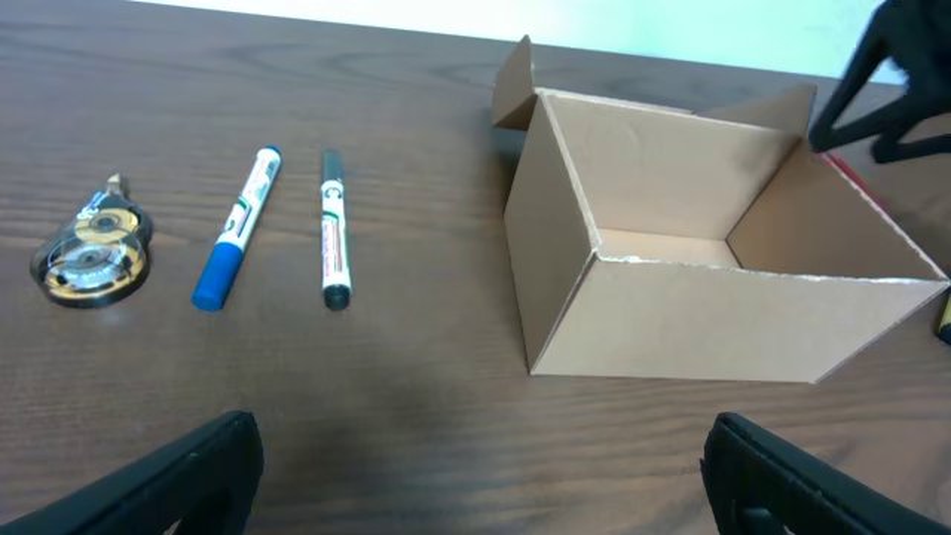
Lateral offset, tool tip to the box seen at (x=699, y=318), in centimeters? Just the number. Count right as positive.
11.2
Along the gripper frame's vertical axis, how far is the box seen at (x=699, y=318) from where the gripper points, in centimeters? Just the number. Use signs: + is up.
-5.8
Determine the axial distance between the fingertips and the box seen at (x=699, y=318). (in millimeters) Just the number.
137
